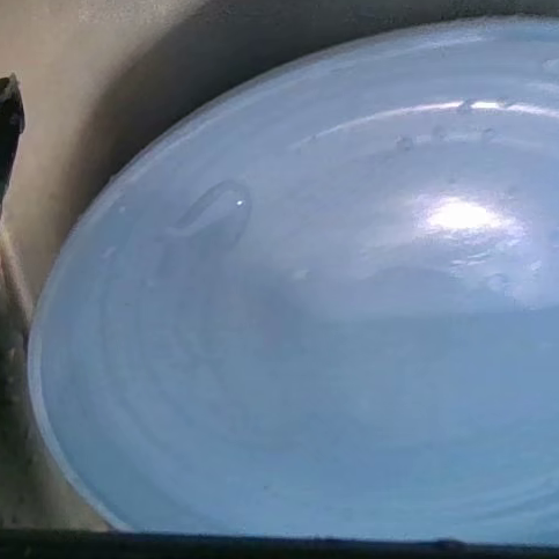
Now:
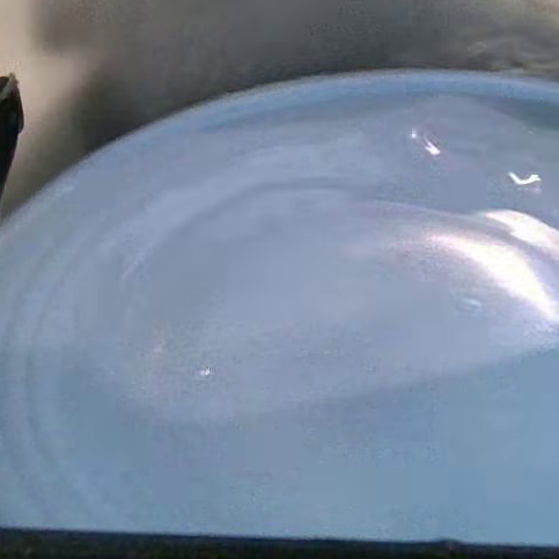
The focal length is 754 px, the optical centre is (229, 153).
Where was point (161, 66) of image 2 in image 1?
out of view
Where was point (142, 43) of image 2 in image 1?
out of view
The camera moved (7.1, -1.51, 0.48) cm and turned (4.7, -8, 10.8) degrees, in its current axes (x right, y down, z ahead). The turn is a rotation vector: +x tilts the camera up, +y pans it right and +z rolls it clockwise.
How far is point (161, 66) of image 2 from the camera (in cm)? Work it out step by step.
In image 1: out of view, so can't triangulate
Estimated depth ~ 13.8 cm
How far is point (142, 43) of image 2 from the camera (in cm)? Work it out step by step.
In image 1: out of view, so can't triangulate
Estimated depth ~ 13.6 cm
